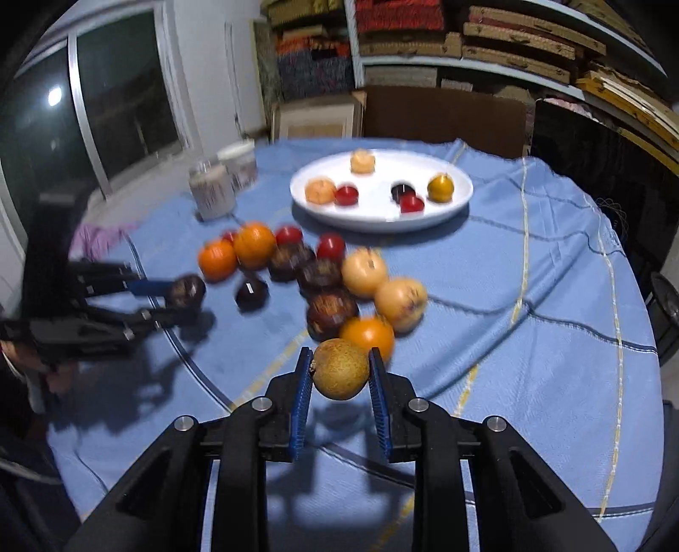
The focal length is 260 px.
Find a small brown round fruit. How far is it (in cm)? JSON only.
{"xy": [340, 368], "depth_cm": 11.0}
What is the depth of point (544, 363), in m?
0.15
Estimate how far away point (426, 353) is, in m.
0.18
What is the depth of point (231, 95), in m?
1.14
